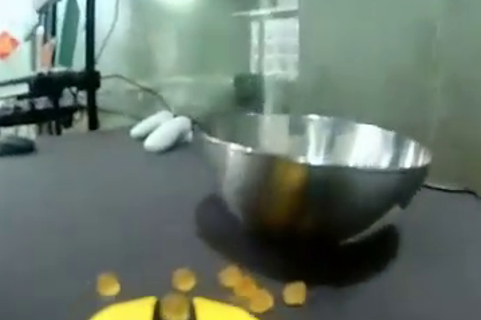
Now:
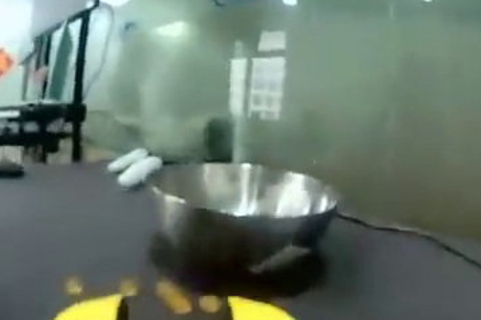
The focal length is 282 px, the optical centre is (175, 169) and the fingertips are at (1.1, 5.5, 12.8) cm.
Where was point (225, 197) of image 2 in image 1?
[288, 152]
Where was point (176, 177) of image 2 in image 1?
[227, 129]
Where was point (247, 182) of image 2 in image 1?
[313, 134]
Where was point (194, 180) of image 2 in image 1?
[252, 130]
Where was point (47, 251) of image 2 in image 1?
[68, 234]
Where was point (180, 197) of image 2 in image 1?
[245, 145]
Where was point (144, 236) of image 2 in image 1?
[187, 204]
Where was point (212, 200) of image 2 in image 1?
[276, 152]
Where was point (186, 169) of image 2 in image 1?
[240, 118]
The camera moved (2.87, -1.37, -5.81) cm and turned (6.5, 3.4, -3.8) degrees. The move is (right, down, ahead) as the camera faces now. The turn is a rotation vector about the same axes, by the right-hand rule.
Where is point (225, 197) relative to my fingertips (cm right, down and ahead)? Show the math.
Same point in image 1: (288, 152)
Lens distortion: too large to triangulate
Depth by eye ≈ 35.4 cm
Right of the camera = (x - centre x) * depth / focal length = (225 - 175) * 35.4 / 282 = 6.3 cm
Down from the camera = (y - centre y) * depth / focal length = (197 - 169) * 35.4 / 282 = 3.5 cm
Offset = (right, down, depth) - fingertips = (6.3, 3.5, 35.4) - (1.1, 5.5, 12.8) = (5.2, -2.0, 22.6) cm
Between the fingers? no
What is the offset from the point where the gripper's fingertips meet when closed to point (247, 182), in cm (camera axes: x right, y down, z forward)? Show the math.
Same point in image 1: (313, 134)
Lens distortion: too large to triangulate
Depth by eye ≈ 36.3 cm
Right of the camera ≈ 9.5 cm
Down from the camera ≈ 1.8 cm
Offset = (right, down, depth) - fingertips = (9.5, 1.8, 36.3) - (1.1, 5.5, 12.8) = (8.4, -3.7, 23.5) cm
Between the fingers? no
